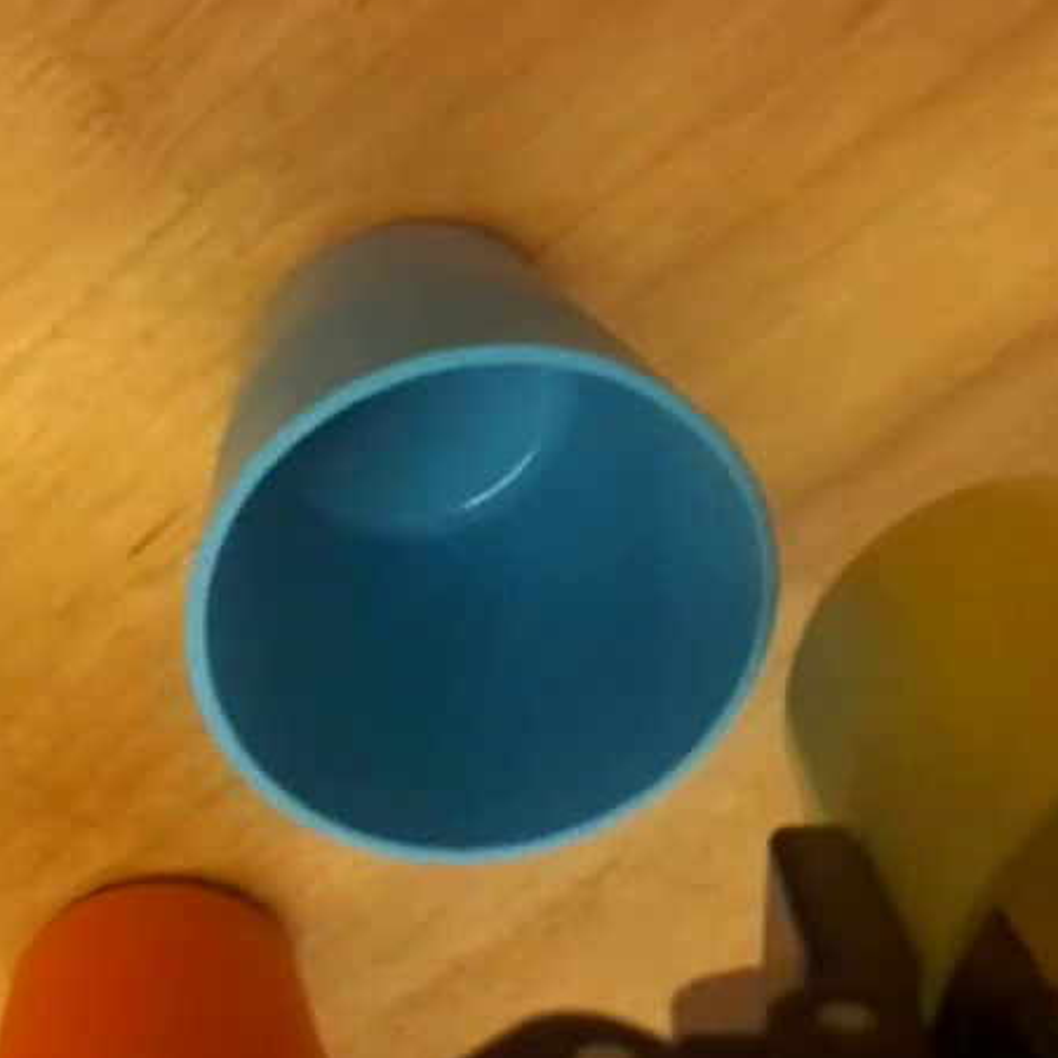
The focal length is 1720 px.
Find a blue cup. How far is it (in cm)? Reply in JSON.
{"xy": [483, 588], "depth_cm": 28.7}
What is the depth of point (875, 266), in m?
0.296
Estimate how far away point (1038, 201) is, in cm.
29.5
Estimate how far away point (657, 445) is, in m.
0.246
